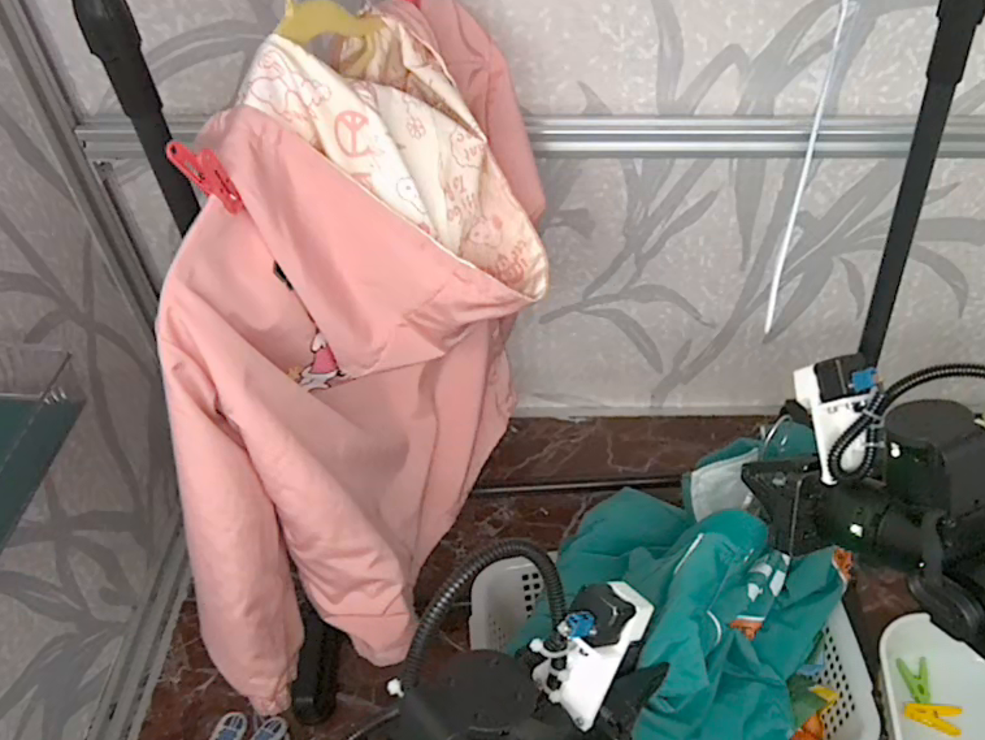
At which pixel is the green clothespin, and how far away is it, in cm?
(918, 682), 97.6 cm
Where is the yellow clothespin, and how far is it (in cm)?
(920, 712), 95.2 cm
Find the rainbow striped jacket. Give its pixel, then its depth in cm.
(808, 701), 88.0 cm
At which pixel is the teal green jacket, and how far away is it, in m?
(717, 593), 0.727 m
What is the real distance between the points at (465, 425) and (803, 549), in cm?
39.7
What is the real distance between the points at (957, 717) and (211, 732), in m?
0.745
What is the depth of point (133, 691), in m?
1.009
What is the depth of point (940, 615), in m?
0.609
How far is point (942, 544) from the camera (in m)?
0.615
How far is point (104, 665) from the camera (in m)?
1.051
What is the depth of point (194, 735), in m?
0.957
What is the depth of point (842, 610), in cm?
92.1
